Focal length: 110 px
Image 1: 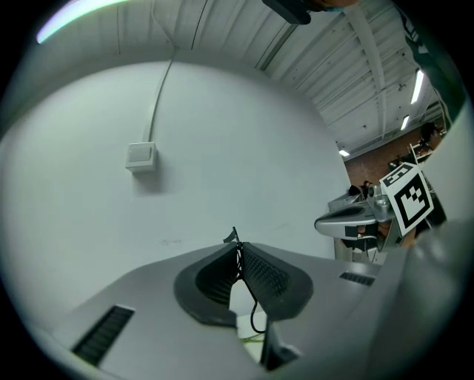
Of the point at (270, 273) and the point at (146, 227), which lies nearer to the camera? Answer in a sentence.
I'd say the point at (270, 273).

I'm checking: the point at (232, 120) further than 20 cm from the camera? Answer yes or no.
yes

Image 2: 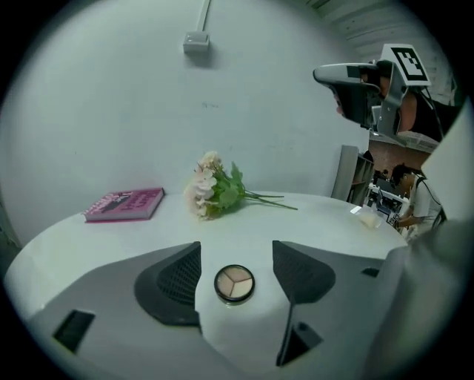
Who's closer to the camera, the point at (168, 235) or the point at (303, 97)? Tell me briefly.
Looks like the point at (168, 235).

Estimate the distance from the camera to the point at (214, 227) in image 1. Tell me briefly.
Maybe 34.5 cm.

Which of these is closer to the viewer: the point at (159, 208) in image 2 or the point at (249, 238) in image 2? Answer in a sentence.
The closer one is the point at (249, 238) in image 2.

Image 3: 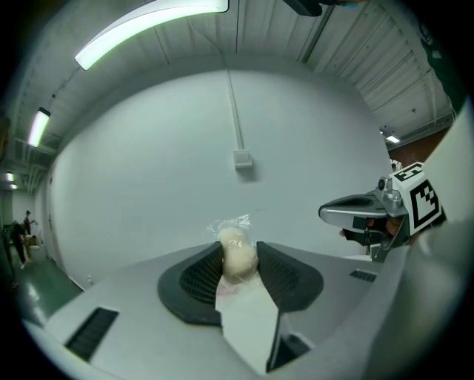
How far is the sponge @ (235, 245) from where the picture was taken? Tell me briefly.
Roughly 9.8 cm from the viewpoint.

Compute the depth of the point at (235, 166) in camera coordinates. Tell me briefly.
Close to 51.9 cm.

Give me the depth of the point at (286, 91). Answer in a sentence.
It's roughly 63.8 cm from the lens.

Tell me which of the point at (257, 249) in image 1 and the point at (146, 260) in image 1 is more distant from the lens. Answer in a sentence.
It would be the point at (146, 260) in image 1.

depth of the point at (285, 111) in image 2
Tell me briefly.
About 41.2 cm from the camera.

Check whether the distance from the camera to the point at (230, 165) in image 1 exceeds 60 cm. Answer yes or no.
no

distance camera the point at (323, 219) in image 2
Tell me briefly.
Depth: 26.8 cm.

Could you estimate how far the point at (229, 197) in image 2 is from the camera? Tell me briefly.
26.5 cm.

